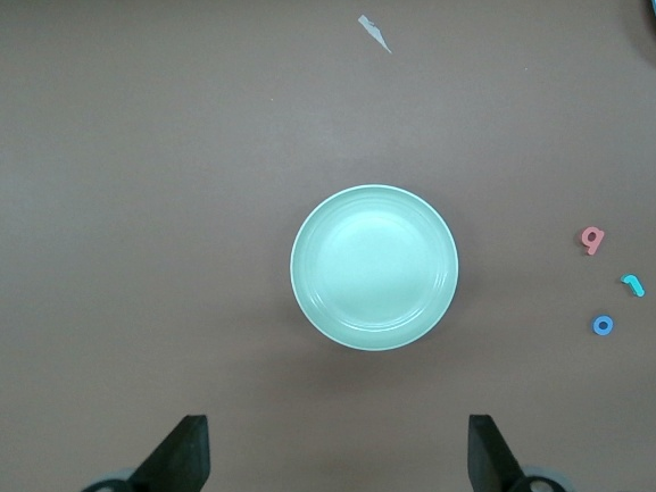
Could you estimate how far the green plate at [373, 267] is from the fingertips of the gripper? Around 38.0 cm to the green plate at [373, 267].
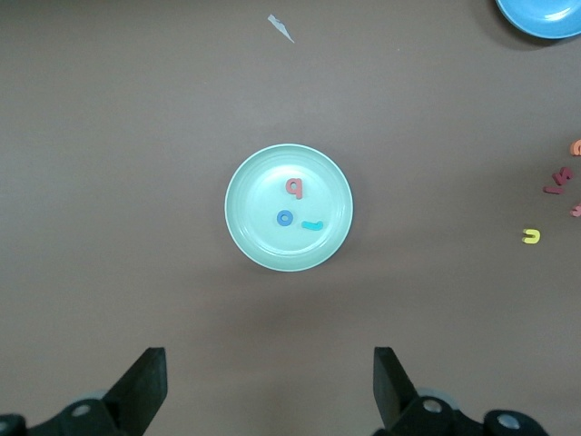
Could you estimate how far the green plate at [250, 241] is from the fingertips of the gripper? Around 40.3 cm to the green plate at [250, 241].
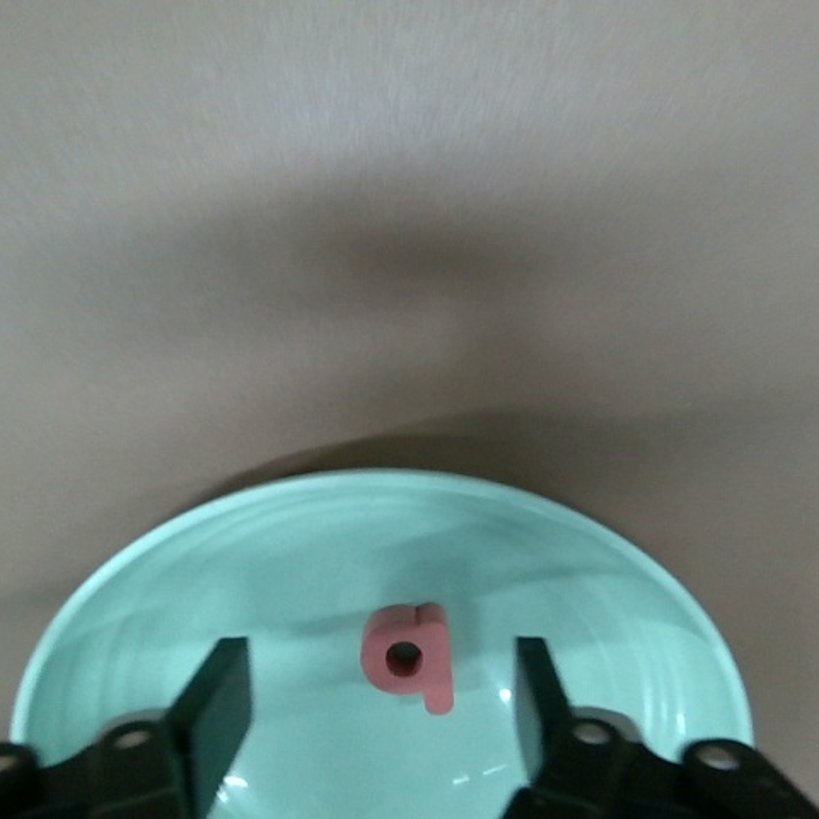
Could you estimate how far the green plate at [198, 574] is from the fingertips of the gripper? Around 5.3 cm to the green plate at [198, 574].
